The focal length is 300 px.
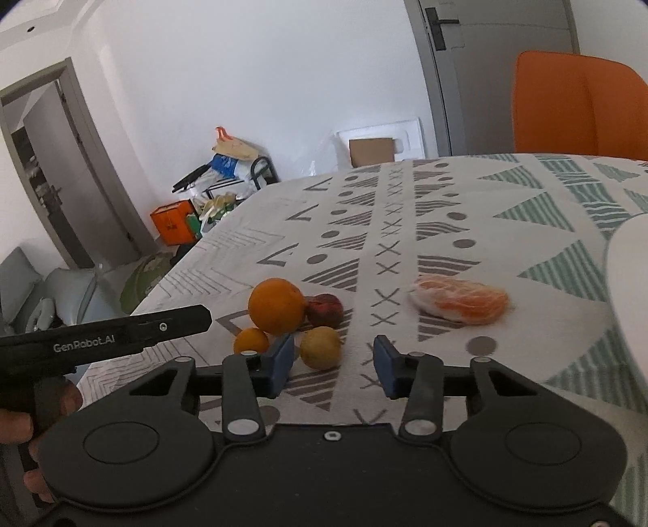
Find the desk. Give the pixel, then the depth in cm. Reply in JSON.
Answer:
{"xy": [405, 227], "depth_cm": 26.9}

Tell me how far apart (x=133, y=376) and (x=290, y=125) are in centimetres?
168.0

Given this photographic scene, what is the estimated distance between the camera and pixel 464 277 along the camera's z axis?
203mm

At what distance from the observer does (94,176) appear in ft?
6.359

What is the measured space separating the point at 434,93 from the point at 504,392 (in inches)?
61.77

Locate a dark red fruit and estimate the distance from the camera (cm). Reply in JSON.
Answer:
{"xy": [326, 310], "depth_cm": 20.0}

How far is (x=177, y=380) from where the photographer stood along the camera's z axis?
0.238ft

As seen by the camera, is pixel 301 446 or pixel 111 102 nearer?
pixel 301 446

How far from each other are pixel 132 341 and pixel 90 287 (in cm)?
147.2

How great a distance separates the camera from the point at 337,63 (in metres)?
1.314

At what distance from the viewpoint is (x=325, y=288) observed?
0.239 meters

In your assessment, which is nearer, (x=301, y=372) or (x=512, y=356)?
(x=512, y=356)

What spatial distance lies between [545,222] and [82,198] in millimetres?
3092

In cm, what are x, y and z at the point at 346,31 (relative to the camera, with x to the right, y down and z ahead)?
(7.0, -119.3, 118.1)

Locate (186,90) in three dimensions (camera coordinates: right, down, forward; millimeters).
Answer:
(-972, -1173, 1580)

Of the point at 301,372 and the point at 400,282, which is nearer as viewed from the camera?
the point at 301,372

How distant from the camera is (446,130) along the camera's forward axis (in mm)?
1370

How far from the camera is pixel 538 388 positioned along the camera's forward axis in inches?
2.49

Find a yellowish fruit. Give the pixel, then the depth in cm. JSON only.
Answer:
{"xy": [321, 347], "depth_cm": 17.3}

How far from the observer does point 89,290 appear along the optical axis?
1121 millimetres
